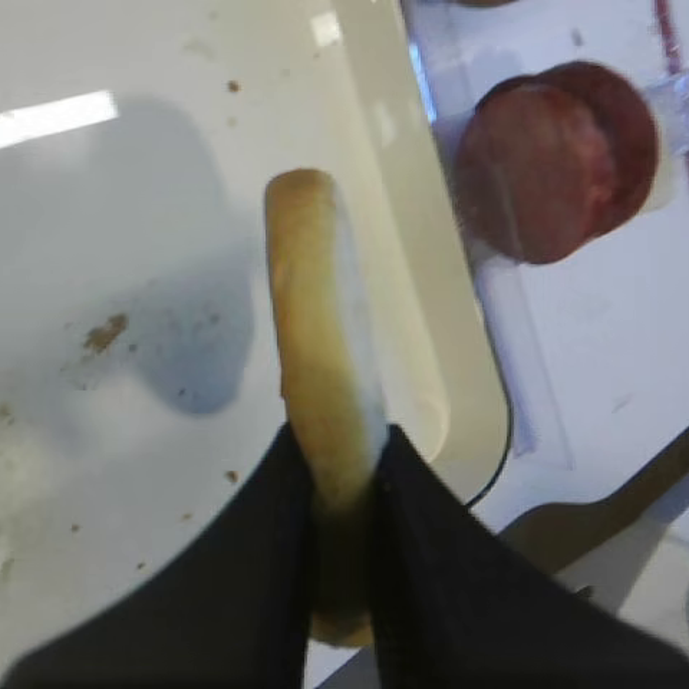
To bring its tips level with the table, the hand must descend 112 millimetres.
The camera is 211 millimetres above the table.
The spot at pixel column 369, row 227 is 0 millimetres above the table.
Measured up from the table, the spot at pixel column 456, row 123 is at 23 millimetres.
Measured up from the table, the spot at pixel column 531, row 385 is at 27 millimetres.
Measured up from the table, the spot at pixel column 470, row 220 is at 23 millimetres.
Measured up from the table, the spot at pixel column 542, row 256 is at 40 millimetres.
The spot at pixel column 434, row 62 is 23 millimetres above the table.
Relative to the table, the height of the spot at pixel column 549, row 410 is 28 millimetres.
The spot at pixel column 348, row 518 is 128 millimetres above the table.
